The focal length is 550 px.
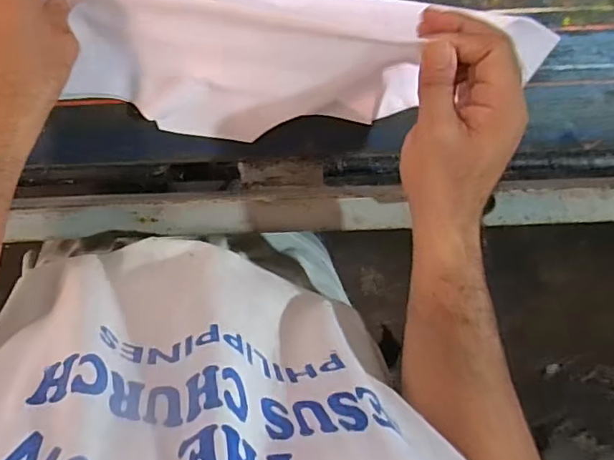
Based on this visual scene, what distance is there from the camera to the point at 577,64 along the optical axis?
51.2cm

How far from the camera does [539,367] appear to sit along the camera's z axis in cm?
167.4

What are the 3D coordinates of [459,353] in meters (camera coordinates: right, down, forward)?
(0.099, 0.082, 0.407)

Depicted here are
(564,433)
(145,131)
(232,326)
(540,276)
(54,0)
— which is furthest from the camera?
(564,433)

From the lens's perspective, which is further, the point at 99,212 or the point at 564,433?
the point at 564,433

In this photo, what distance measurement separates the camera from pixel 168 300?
382 millimetres

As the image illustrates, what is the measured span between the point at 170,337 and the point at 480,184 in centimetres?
21.9

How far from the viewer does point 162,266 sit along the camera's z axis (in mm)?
423

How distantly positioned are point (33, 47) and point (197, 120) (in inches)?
5.90

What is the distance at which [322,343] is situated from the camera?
392mm

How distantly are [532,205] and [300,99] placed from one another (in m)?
0.24

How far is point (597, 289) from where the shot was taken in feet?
5.23

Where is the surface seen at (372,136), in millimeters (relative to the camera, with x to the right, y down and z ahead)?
(54, -85, 499)

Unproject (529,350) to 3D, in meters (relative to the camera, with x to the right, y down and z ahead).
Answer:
(0.594, 0.323, 1.690)

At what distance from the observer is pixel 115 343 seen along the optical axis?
31.6 centimetres

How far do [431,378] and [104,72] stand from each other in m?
0.35

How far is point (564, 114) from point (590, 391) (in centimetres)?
136.3

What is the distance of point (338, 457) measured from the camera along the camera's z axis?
0.901 feet

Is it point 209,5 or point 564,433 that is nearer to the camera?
point 209,5

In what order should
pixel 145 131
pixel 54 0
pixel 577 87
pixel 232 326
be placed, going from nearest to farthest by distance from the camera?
pixel 232 326
pixel 54 0
pixel 145 131
pixel 577 87

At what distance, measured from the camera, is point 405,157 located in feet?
1.25

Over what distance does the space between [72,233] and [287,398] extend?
276 mm

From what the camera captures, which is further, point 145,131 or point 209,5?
point 145,131
